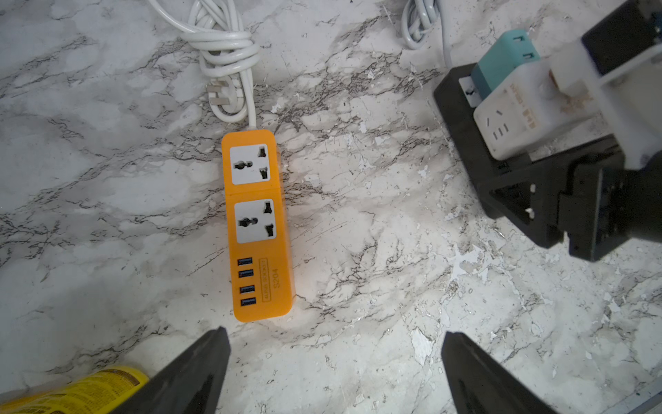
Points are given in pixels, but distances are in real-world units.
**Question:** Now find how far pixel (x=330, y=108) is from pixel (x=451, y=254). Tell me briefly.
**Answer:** Around 203 mm, point to point.

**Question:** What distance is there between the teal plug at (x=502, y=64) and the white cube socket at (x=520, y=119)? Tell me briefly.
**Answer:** I get 57 mm.

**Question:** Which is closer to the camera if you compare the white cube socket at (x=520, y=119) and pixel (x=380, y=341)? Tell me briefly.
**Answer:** Should be the white cube socket at (x=520, y=119).

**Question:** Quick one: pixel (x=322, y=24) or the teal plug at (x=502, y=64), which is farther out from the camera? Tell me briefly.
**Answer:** Pixel (x=322, y=24), by depth.

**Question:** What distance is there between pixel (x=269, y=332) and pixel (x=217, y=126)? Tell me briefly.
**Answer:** Around 210 mm, point to point.

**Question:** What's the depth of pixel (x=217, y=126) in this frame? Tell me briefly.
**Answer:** It's 256 mm away.

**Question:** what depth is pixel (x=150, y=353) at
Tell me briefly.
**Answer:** Looks like 210 mm.

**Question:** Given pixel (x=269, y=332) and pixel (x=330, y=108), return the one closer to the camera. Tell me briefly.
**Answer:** Pixel (x=269, y=332).

